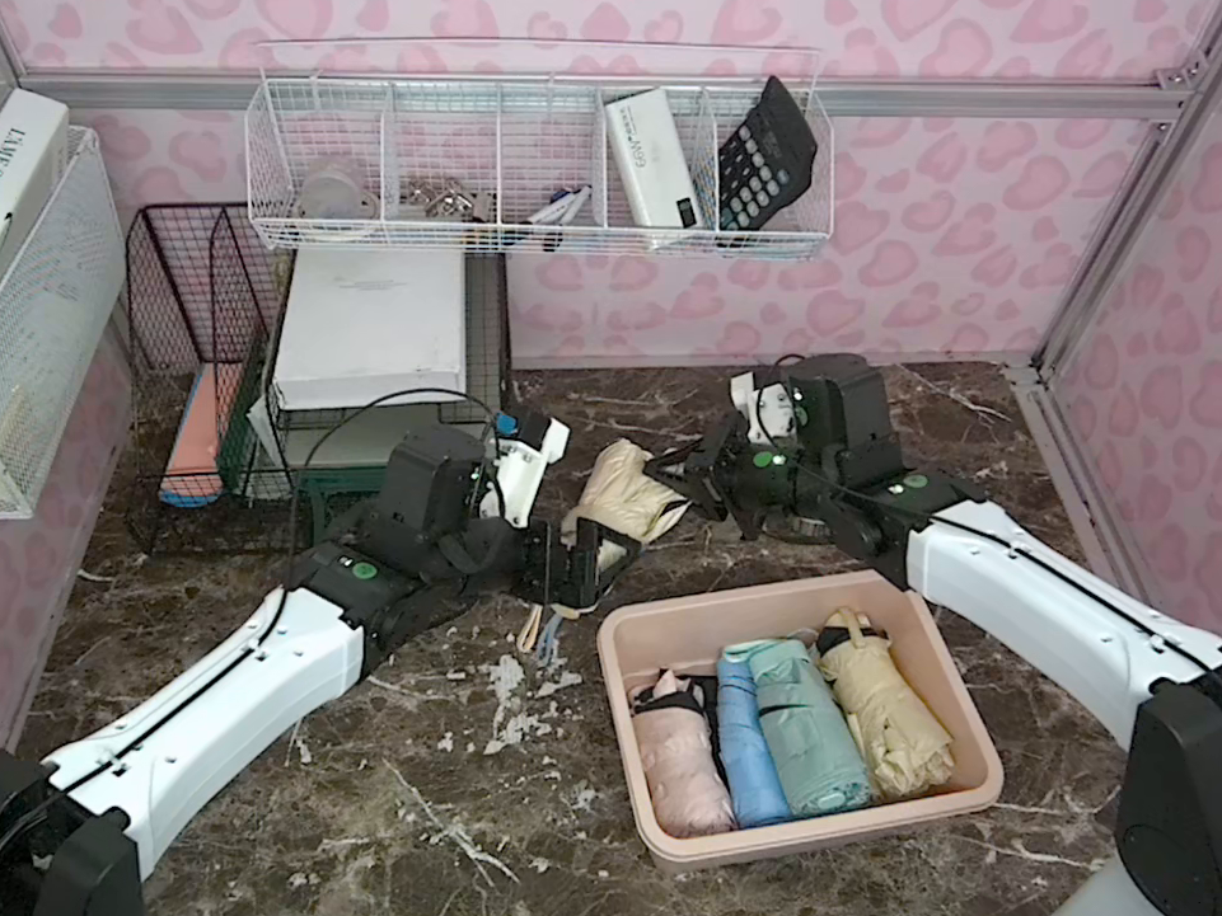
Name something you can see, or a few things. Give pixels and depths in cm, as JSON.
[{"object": "pink folded umbrella", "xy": [689, 775], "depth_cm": 81.6}, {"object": "mint green folded umbrella", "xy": [816, 764], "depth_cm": 76.8}, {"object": "blue folded umbrella", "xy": [758, 798], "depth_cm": 79.3}, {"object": "pink plastic storage box", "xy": [775, 713], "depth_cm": 82.3}, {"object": "green document tray", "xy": [360, 450], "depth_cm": 63.3}, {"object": "black wire file rack", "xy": [237, 435], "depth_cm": 107.8}]
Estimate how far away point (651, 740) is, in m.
0.850
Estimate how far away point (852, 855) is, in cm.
84.5
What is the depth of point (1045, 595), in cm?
54.3
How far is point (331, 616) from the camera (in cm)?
56.9
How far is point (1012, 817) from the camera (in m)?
0.864
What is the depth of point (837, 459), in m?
0.675
